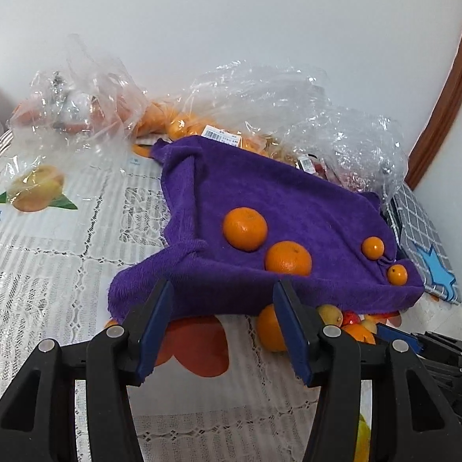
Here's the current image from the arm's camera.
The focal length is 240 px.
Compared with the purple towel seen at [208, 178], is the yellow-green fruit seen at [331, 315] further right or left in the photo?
right

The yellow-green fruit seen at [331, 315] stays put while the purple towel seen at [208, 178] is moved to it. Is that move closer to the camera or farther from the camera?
closer

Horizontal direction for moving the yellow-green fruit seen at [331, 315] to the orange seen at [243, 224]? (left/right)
left

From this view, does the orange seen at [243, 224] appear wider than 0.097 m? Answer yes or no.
no

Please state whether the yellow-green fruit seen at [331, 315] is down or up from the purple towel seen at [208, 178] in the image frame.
down

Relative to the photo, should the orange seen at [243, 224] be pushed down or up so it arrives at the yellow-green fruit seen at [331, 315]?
down

